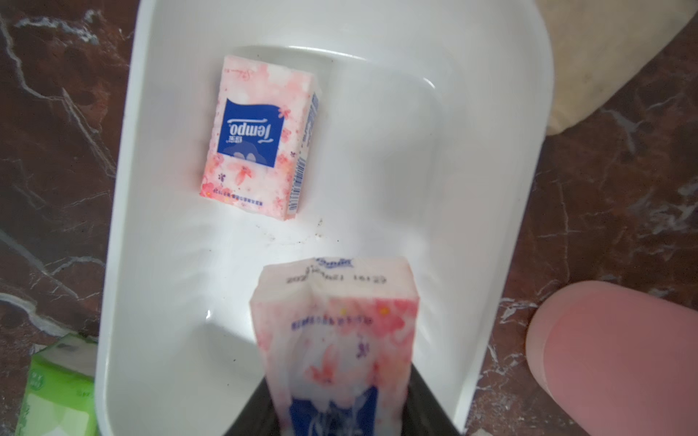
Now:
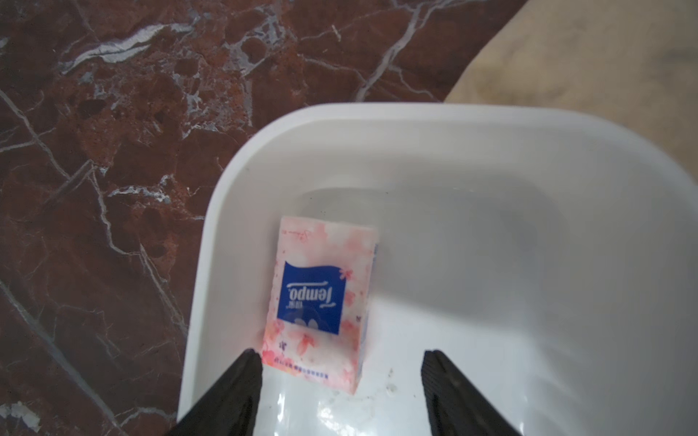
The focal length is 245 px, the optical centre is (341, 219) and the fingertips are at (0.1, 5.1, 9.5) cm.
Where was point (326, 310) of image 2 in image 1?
[264, 145]
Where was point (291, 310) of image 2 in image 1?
[231, 144]
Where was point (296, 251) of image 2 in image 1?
[238, 89]
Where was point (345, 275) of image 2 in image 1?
[283, 114]
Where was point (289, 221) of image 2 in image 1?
[232, 60]
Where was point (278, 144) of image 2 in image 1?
out of view
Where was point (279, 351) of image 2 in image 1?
[218, 182]
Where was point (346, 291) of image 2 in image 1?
[283, 129]
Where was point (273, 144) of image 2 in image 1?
out of view
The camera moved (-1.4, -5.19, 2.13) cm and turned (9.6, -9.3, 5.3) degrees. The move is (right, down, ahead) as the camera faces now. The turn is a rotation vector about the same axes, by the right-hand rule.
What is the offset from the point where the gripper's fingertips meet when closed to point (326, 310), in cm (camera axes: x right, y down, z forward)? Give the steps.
Same point in image 1: (264, 145)
Lens distortion: small, but non-square pixels can throw off triangulation
Depth by eye ≈ 11.8 cm
Right of the camera ≈ -0.7 cm
Down from the camera ≈ 4.1 cm
From the fingertips = (right, down, depth) − fingertips = (-0.7, 4.1, 11.8) − (0.1, 5.1, 9.5) = (-0.8, -1.0, 2.3) cm
Between the fingers? no
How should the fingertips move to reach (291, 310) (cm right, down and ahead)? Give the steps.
Same point in image 1: (231, 144)
Lens distortion: small, but non-square pixels can throw off triangulation
Depth by eye ≈ 12.2 cm
Right of the camera ≈ -2.4 cm
Down from the camera ≈ 4.2 cm
From the fingertips = (right, down, depth) − fingertips = (-2.4, 4.2, 12.2) − (0.1, 5.1, 9.5) = (-2.5, -0.9, 2.7) cm
Between the fingers? no
